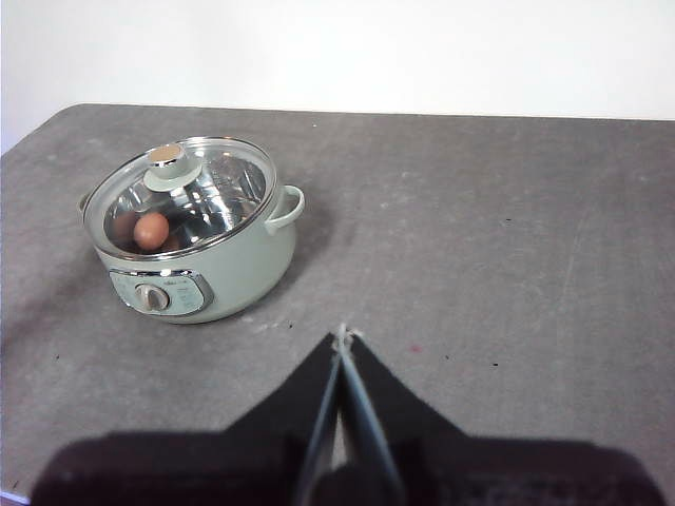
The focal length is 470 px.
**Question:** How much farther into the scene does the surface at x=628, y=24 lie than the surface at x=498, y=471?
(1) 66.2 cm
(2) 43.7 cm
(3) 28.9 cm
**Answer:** (1)

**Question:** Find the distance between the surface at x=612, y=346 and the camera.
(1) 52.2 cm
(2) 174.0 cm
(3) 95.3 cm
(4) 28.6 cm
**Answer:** (1)

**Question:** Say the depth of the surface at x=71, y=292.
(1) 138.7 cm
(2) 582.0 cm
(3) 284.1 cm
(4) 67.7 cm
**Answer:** (4)

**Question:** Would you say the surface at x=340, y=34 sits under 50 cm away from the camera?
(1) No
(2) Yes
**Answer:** (1)

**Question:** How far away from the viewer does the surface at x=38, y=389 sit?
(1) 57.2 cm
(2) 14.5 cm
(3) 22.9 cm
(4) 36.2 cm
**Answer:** (1)

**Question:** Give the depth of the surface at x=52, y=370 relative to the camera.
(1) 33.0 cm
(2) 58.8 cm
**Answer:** (2)

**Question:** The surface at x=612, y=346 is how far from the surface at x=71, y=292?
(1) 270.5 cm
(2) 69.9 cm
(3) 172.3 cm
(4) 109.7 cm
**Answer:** (2)

